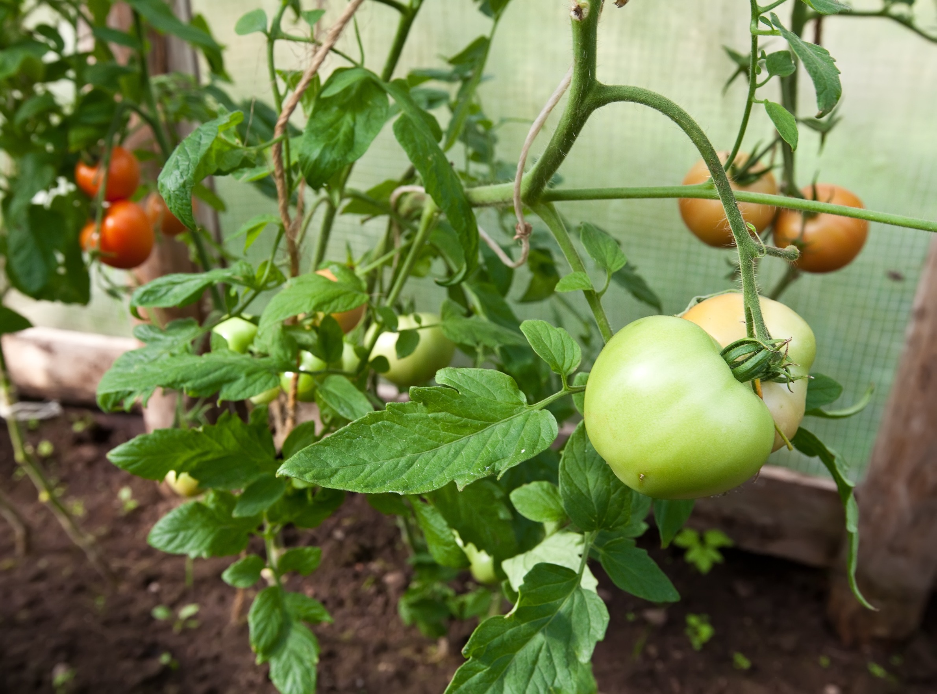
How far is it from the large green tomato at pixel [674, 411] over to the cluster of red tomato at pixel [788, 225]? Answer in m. 0.351 metres.
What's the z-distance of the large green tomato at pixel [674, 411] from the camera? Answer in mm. 340 millimetres.
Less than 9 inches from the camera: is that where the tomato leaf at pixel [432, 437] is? Nope.
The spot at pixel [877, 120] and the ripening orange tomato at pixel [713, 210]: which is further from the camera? The spot at pixel [877, 120].
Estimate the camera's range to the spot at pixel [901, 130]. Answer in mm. 888 millimetres.
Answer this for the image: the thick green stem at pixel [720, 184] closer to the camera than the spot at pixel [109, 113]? Yep.
